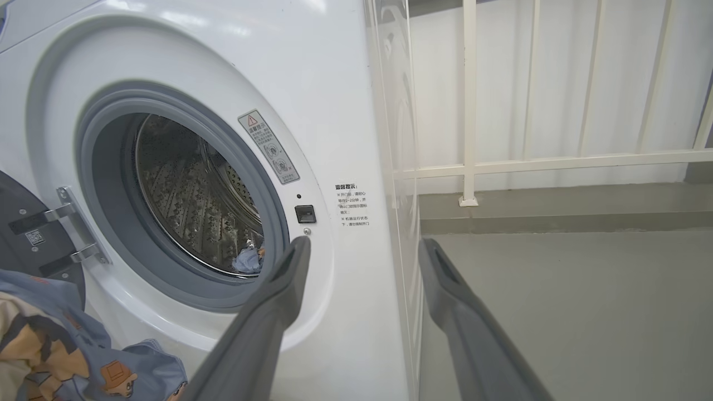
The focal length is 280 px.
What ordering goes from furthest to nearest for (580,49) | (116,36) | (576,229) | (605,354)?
1. (576,229)
2. (580,49)
3. (605,354)
4. (116,36)

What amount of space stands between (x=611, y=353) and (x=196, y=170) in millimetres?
986

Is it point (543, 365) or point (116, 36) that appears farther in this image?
point (543, 365)

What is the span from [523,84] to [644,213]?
1.942 ft

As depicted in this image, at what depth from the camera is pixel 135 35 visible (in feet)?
0.83

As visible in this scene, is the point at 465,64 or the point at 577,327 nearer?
the point at 577,327

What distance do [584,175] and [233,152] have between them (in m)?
1.23

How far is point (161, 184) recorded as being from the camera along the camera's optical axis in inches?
20.24

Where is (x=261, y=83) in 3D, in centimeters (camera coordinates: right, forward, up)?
(-8.3, 23.6, 10.3)

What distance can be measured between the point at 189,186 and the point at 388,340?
547 mm

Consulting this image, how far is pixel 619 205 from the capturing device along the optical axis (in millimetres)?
915

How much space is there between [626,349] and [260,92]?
2.673 ft

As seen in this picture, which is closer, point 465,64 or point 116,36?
point 116,36

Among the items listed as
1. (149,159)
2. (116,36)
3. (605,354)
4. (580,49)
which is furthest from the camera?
(580,49)

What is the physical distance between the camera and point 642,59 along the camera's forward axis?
776 mm

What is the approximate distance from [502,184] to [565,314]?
1.821ft

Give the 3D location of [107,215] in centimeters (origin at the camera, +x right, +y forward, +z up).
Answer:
(-36.7, 38.6, -2.2)

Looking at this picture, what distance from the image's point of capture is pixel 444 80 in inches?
36.28

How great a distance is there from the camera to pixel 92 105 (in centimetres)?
30.7

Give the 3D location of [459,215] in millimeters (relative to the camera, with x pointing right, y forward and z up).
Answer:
(379, 1000, -57)

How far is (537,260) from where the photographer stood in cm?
84.4

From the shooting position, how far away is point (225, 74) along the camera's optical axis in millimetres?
254

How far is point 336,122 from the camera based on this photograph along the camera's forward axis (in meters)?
0.24
